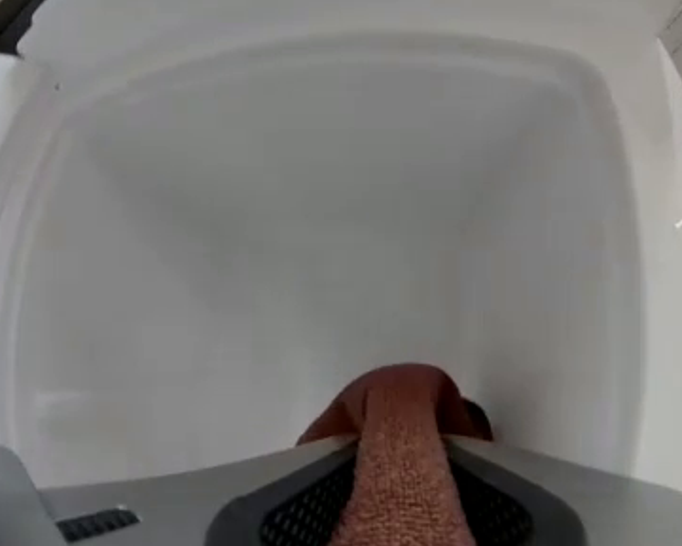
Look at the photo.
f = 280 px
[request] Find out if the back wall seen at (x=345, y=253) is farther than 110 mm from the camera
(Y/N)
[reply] Y
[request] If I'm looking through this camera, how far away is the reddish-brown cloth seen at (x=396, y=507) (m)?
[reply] approximately 0.054 m
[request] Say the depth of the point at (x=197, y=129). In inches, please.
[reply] approximately 5.0 in
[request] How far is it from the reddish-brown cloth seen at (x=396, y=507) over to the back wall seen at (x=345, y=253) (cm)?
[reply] approximately 18.3 cm
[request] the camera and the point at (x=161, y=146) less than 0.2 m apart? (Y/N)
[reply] Y
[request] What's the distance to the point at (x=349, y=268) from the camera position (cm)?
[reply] approximately 22.3 cm
